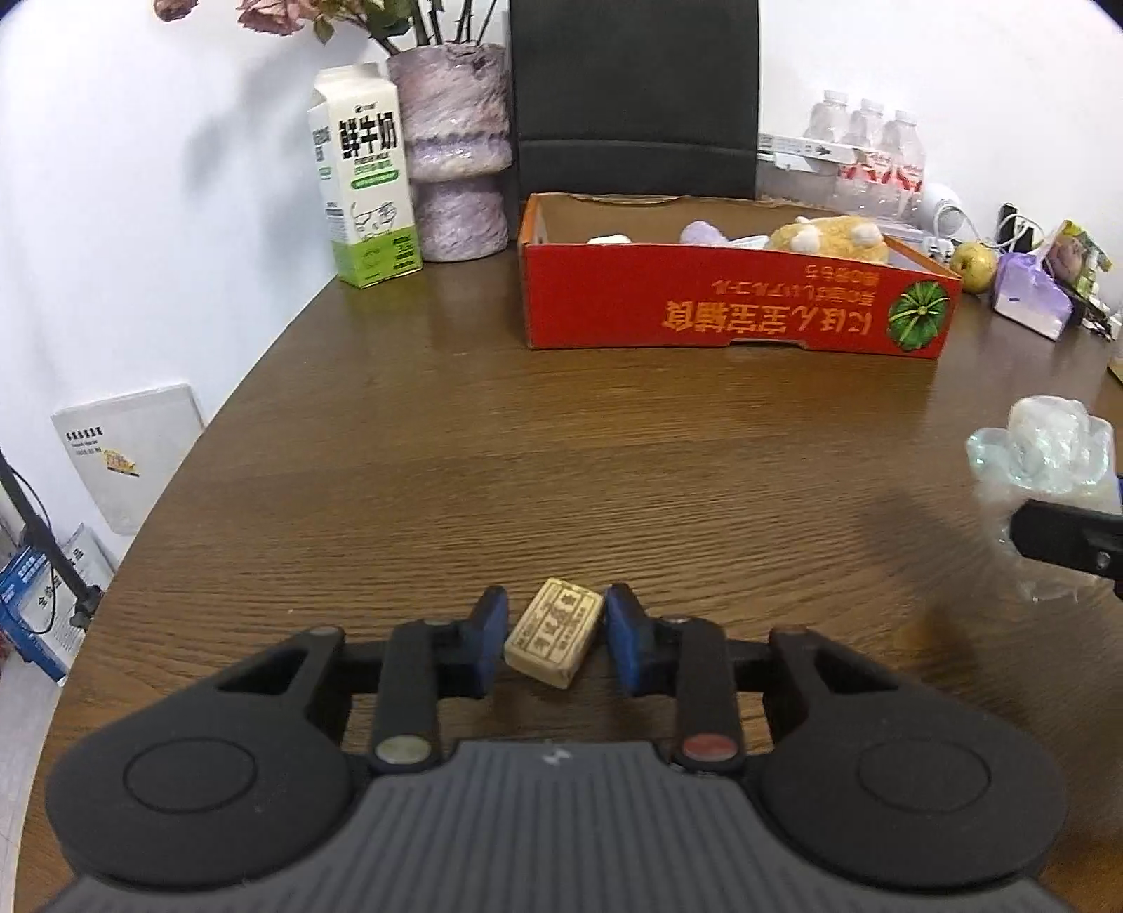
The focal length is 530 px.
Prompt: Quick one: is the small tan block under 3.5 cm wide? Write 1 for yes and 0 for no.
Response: 1

